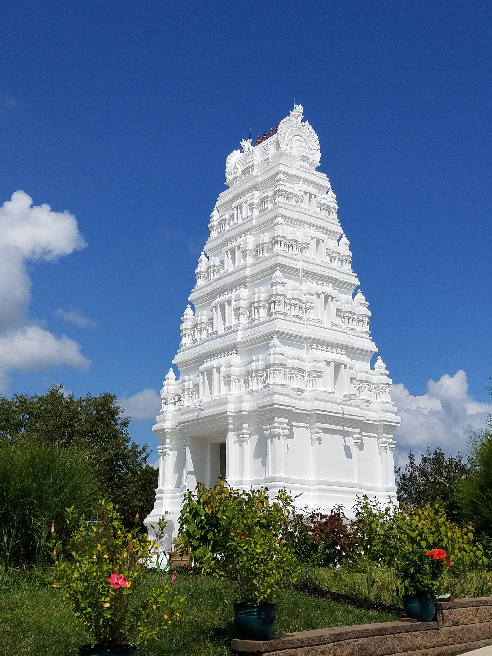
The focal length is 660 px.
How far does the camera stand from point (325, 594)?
39.6 ft

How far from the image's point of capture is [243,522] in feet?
26.6

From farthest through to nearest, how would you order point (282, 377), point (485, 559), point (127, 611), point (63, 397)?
point (63, 397) → point (282, 377) → point (485, 559) → point (127, 611)

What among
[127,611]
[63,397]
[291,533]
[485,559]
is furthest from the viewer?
[63,397]

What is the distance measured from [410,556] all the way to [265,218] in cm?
1975

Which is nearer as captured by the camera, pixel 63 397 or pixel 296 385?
pixel 296 385

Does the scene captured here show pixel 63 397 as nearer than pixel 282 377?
No

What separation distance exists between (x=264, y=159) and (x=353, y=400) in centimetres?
1214

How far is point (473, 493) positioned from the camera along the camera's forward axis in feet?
59.6

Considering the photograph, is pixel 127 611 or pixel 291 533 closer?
pixel 127 611

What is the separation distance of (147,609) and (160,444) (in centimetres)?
2228

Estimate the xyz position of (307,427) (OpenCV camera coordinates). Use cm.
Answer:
(229, 367, 2448)

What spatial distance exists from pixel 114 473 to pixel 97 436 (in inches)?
87.5

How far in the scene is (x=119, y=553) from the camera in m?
6.34

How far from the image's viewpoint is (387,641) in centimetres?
892

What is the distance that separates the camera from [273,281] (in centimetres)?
2577

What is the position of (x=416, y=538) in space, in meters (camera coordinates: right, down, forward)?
(2.71, 3.33, 10.53)

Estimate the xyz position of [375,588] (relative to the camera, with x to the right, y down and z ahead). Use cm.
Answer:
(244, 491, 1253)

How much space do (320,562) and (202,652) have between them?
8.83 m

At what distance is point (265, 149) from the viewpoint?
31.0 metres

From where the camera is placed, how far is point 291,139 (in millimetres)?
30750

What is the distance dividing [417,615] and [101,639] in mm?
5673

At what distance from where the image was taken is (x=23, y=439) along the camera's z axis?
12.4m
